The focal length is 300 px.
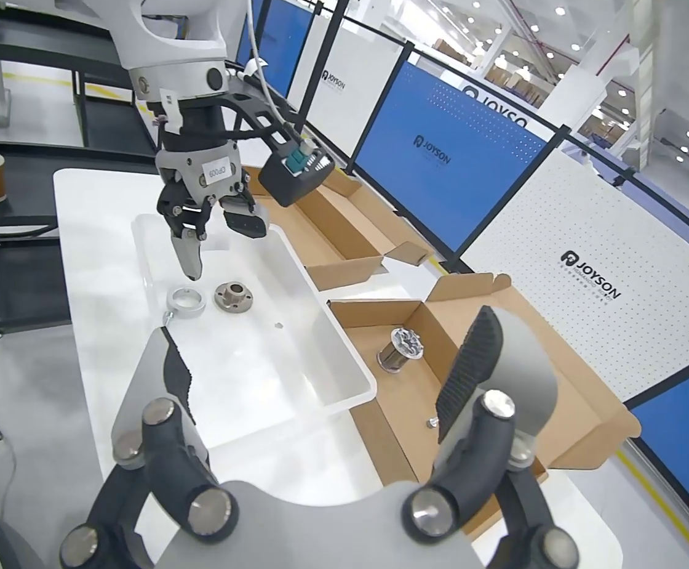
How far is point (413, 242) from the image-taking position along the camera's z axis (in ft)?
2.14

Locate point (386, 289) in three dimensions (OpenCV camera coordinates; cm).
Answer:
(8.5, 1.6, 63.6)

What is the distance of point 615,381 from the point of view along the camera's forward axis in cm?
163.3

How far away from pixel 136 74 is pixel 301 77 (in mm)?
3193

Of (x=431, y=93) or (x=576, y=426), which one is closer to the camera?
(x=576, y=426)

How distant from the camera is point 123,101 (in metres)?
1.90

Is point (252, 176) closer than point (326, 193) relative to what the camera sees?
Yes

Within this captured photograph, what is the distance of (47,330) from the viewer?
0.85 meters

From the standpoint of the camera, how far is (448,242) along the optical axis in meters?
2.29

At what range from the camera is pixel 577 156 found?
5.778 ft

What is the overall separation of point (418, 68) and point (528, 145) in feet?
3.51

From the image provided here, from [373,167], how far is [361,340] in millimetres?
2467

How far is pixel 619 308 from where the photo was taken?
1.62m

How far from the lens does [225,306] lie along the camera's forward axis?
409mm

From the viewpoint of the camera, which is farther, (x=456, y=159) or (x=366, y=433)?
(x=456, y=159)

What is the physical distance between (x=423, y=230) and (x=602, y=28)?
4.42m

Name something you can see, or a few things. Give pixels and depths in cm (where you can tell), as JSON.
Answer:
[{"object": "white pegboard", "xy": [595, 279], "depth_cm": 169.9}, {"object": "black rack", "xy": [10, 221]}]

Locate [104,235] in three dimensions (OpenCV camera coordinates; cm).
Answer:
(-33.6, -6.7, 40.3)
